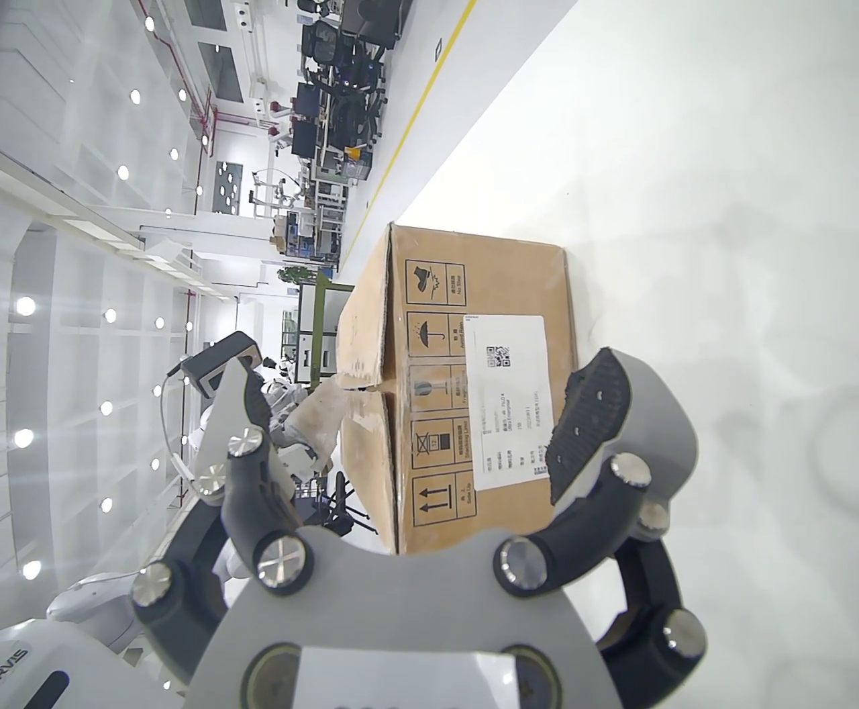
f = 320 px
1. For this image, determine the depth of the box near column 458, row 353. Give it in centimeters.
Looks like 23.4 centimeters.
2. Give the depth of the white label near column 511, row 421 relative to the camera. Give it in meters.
0.246 meters, roughly.
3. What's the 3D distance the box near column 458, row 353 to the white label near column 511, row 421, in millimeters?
Straight line: 70 millimeters.
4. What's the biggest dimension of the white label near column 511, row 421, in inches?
It measures roughly 5.2 inches.
